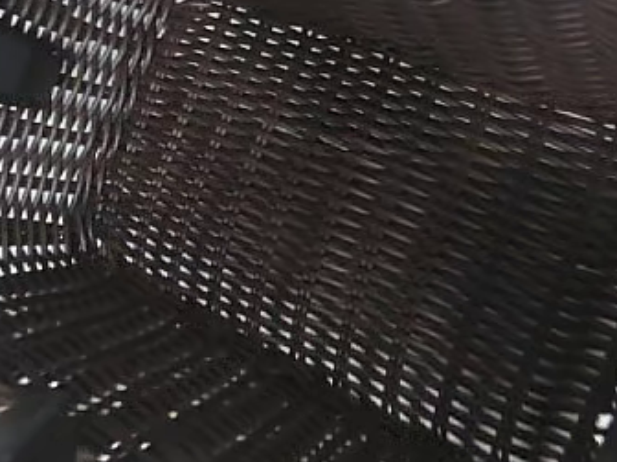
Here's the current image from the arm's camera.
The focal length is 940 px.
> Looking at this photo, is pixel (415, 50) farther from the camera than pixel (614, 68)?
Yes.
